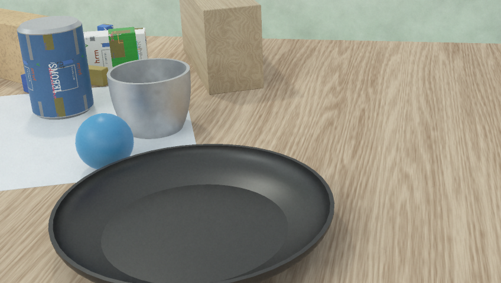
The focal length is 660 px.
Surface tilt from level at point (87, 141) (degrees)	65 deg
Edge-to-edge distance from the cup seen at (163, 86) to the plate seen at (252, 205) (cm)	7.5 centimetres
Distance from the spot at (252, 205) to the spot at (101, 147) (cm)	15.8 centimetres
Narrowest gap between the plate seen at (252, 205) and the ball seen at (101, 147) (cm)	1.6 centimetres
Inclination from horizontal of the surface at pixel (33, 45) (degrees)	90 deg
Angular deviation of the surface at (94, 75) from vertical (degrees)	0 deg
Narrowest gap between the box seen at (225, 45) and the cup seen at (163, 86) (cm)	7.1 centimetres
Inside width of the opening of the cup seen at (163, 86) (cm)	8.4 centimetres
